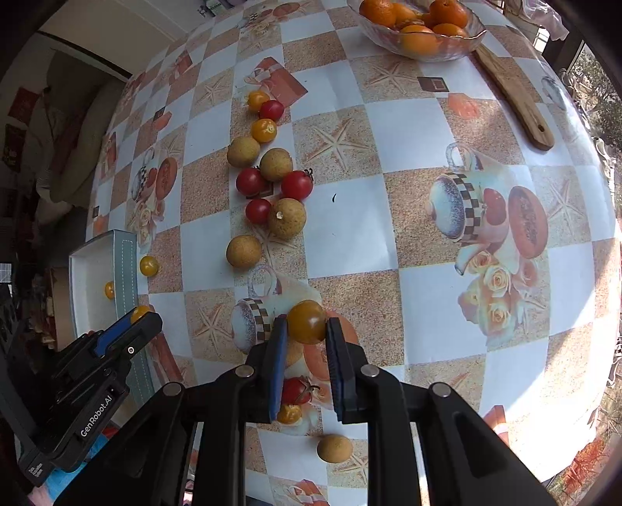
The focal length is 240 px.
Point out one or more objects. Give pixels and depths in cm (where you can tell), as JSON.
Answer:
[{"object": "red tomato", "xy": [296, 390], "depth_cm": 15.2}, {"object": "long wooden stick", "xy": [513, 97]}, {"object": "darker yellow tomato", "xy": [307, 321], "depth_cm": 11.7}, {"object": "longan", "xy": [334, 448], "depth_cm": 13.8}]

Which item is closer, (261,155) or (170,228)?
(261,155)

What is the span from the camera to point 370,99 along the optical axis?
0.508ft

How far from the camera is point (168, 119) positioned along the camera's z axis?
23.9cm

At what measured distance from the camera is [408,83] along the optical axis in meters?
0.144

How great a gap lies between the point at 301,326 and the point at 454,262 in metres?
0.106

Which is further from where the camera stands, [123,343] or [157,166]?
[157,166]

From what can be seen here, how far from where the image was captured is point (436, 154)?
0.139 meters

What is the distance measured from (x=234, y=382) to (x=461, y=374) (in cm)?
15.0

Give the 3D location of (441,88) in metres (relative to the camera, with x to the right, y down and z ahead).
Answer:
(0.114, -0.148, 0.135)

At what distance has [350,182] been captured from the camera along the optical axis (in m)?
0.160

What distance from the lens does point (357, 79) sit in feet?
0.520

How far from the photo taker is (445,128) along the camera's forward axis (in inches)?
5.34

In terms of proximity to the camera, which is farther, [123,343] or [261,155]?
[261,155]

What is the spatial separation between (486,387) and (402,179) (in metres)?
0.164

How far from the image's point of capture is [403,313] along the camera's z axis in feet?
0.480

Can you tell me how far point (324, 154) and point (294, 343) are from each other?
5.42 inches

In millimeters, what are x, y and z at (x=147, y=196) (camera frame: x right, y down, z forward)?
(-194, -85, 239)
